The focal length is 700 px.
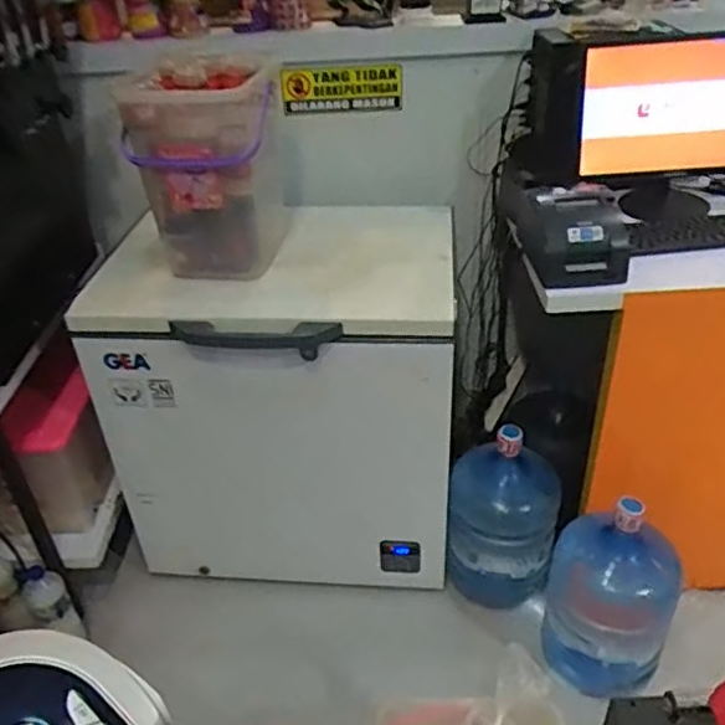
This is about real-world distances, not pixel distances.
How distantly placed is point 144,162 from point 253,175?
8.81 inches

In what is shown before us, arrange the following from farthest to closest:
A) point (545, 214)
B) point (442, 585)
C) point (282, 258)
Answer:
point (442, 585)
point (282, 258)
point (545, 214)

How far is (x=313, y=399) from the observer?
158.2 cm

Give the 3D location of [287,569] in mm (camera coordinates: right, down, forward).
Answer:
(-200, 550, 1875)

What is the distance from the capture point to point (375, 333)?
55.76 inches

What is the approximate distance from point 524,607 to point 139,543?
1.05 metres

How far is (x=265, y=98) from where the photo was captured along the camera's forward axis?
1.39 meters

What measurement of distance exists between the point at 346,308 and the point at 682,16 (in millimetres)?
1113

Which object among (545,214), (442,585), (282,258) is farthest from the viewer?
(442,585)

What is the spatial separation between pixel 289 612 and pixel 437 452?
0.57 metres

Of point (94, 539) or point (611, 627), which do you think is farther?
point (94, 539)

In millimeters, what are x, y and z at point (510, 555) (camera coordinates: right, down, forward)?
(361, 469, 1712)

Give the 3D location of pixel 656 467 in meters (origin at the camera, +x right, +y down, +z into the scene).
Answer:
(0.643, 0.230, 1.543)

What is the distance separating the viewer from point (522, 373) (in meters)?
2.10

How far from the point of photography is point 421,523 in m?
1.75

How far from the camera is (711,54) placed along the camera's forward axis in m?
1.47

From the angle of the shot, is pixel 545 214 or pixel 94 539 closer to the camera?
pixel 545 214

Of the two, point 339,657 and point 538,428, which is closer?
point 339,657

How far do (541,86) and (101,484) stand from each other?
150.0 cm

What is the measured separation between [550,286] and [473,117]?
26.23 inches

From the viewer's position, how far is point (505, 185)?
71.83 inches

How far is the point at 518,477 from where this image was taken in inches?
65.80

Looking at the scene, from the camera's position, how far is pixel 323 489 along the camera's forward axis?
6.022 feet
